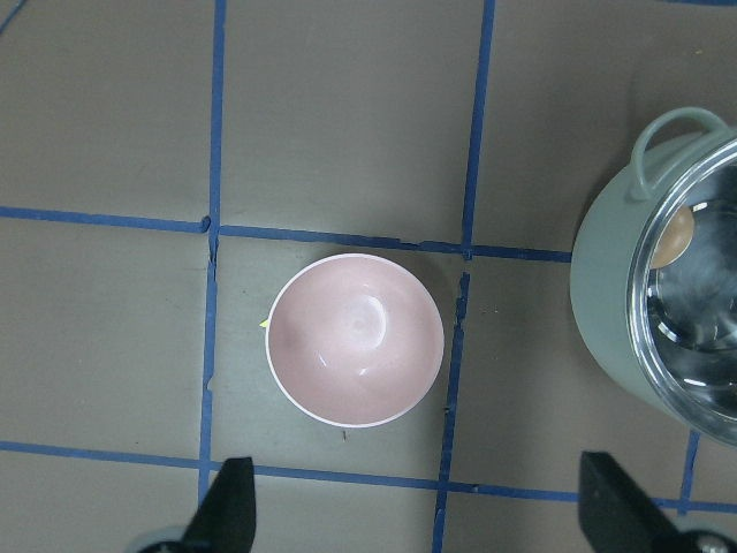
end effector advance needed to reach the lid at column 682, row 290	0.304 metres
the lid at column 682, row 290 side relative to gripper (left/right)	right
